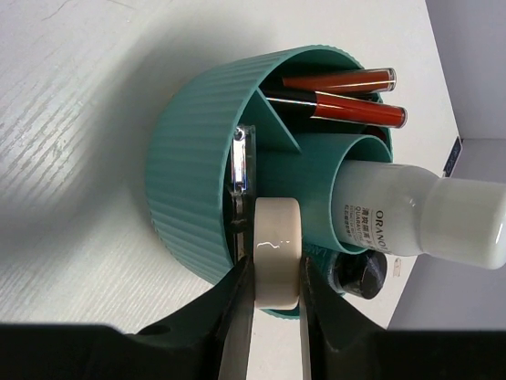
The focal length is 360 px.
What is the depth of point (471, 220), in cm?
13.8
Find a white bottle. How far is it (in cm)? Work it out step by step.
Location: (394, 209)
Opposite edges: (419, 253), (431, 173)
Size in pixels = sqrt((431 - 419)^2 + (253 - 173)^2) = 81 px
Real size: about 3.6 cm
Depth = focal length * real size / size in pixels = 360 * 3.6 / 81 = 16.0 cm
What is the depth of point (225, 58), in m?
0.244
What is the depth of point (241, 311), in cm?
11.2
